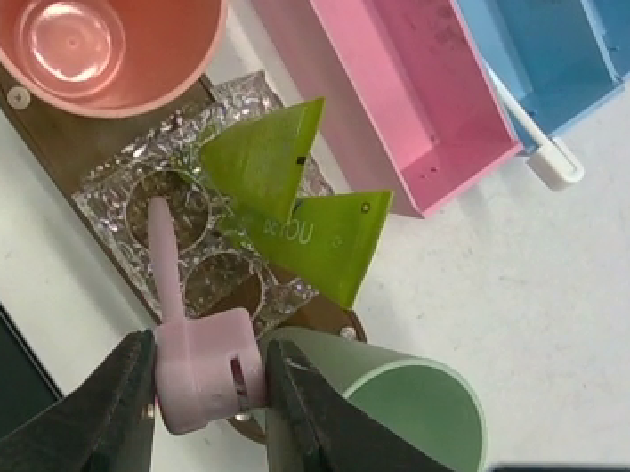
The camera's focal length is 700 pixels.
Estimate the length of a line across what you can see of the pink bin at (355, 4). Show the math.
Physical size ≈ 9.5 cm
Edges: (303, 97), (458, 13)
Apparent size = √((458 - 303)² + (97 - 13)²) = 176 px
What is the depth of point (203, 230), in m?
0.314
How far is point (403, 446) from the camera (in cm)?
8.6
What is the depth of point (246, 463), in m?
0.454
